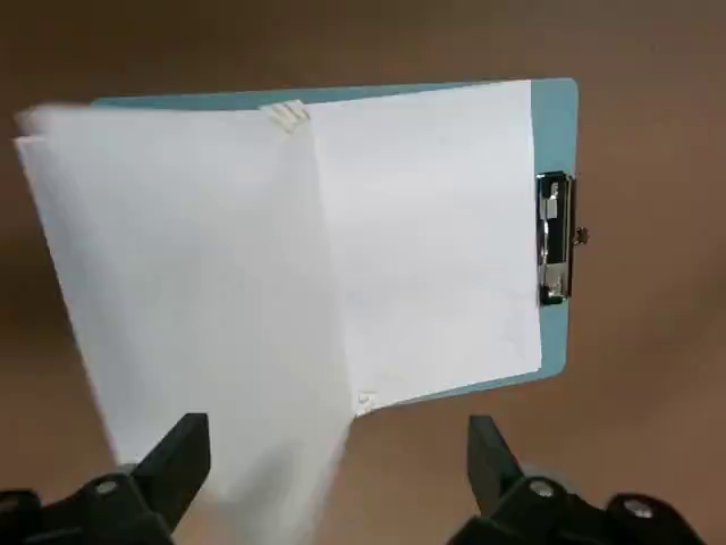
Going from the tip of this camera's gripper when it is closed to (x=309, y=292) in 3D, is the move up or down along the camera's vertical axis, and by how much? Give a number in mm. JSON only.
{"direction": "up", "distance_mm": 42}

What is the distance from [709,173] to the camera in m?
0.34

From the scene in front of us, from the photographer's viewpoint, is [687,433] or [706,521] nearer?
[687,433]

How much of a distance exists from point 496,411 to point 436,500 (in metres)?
0.09

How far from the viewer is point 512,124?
0.30m

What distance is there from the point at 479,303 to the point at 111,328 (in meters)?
0.23

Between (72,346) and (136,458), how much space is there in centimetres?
9.2

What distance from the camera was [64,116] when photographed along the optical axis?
0.617 feet

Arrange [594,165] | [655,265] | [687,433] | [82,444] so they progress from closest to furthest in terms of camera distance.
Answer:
[82,444] → [594,165] → [655,265] → [687,433]

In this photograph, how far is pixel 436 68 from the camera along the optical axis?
280 mm

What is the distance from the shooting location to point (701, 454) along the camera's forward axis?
412 mm

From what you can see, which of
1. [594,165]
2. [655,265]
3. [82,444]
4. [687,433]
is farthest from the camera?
[687,433]

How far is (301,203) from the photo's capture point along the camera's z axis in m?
0.27

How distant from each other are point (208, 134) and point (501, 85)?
191mm

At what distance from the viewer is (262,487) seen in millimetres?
254

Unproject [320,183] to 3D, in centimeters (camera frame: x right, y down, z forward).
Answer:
(-2.8, -6.1, 28.1)

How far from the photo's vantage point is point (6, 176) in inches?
9.67

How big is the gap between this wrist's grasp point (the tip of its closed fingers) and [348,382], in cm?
16.3

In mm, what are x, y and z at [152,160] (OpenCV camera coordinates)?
(-97, -54, 201)

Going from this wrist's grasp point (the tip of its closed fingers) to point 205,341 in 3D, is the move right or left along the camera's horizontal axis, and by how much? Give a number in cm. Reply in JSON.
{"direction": "left", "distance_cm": 7.2}

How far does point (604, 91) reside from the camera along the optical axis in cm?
30.7

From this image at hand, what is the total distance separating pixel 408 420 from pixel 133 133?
26.3cm

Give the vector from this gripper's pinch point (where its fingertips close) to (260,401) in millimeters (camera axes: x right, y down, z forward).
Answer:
(-51, 19, 94)

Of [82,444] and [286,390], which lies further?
[82,444]

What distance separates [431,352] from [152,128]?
22.9 centimetres

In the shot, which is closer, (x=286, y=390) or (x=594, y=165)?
(x=286, y=390)

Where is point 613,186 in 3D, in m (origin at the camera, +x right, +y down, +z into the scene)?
(0.185, -0.069, 0.326)
